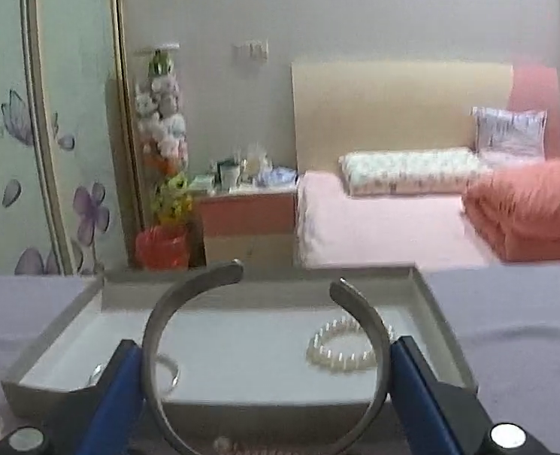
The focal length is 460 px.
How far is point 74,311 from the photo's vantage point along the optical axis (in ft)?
1.307

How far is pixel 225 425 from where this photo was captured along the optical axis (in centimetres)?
26.3

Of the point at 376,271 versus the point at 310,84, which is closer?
the point at 376,271

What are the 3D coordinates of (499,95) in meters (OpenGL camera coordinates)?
(1.133, 0.679, -2.126)

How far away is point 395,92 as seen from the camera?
2.167m

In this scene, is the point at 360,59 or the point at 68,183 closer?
the point at 68,183

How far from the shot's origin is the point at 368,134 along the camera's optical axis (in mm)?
2223

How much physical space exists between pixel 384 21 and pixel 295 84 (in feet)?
1.868

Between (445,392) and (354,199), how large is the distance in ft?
5.850

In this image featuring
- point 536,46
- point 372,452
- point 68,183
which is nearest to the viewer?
point 372,452

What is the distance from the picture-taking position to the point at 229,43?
7.199 feet

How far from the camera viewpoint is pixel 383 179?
6.134ft

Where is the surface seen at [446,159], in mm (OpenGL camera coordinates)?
(760, 310, -2008)

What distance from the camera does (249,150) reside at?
7.524 feet

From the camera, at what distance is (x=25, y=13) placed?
1340 mm

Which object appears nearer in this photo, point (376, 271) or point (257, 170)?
point (376, 271)

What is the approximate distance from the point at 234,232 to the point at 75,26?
1.179 meters

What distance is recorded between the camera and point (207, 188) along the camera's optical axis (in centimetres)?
215.3

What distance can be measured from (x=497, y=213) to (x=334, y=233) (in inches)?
21.20

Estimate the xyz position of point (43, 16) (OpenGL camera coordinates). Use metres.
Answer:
(-0.879, 0.794, -1.441)

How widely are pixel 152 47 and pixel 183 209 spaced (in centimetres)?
84.1

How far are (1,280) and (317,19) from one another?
6.661 feet

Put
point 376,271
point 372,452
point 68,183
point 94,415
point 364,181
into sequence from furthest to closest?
point 364,181 > point 68,183 > point 376,271 > point 372,452 > point 94,415
